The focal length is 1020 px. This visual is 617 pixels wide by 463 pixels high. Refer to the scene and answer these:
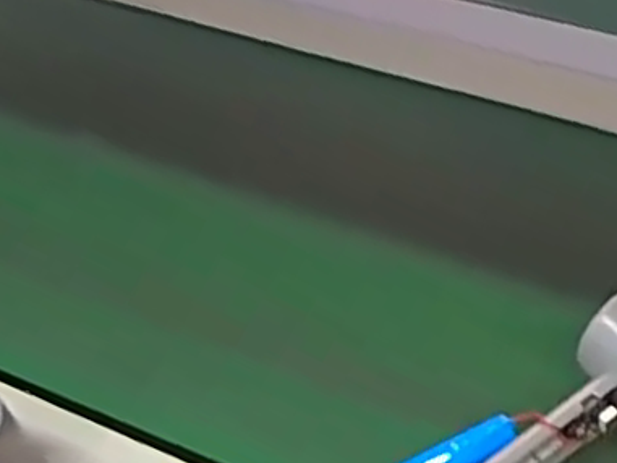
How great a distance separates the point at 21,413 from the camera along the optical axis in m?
0.544

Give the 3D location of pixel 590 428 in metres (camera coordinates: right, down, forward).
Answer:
(0.134, 0.094, 0.469)

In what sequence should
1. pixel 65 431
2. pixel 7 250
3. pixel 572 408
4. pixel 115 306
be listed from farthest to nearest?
pixel 115 306, pixel 7 250, pixel 65 431, pixel 572 408

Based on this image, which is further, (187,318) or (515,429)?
(187,318)

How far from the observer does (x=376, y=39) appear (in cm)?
170.1

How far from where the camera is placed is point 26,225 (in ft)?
5.057

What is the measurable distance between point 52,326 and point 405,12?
2.464 ft

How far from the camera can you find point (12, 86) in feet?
4.756

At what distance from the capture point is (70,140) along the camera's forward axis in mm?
1537

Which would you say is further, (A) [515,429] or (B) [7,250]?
(B) [7,250]

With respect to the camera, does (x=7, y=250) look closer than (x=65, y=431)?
No

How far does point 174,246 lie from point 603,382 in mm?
1321

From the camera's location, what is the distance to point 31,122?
4.892ft

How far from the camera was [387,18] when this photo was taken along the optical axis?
5.557ft

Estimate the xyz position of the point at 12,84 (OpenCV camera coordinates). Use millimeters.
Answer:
(-386, -189, 1446)

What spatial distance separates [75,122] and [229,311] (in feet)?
1.436

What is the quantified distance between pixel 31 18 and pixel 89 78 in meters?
0.133

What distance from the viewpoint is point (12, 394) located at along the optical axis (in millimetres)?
554

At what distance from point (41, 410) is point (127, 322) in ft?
3.855

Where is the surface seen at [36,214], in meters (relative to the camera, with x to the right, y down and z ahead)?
(-0.385, -0.019, 1.546)

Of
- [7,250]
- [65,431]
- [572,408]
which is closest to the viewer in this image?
[572,408]

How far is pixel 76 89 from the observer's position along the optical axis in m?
1.504

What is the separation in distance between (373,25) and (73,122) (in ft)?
1.626
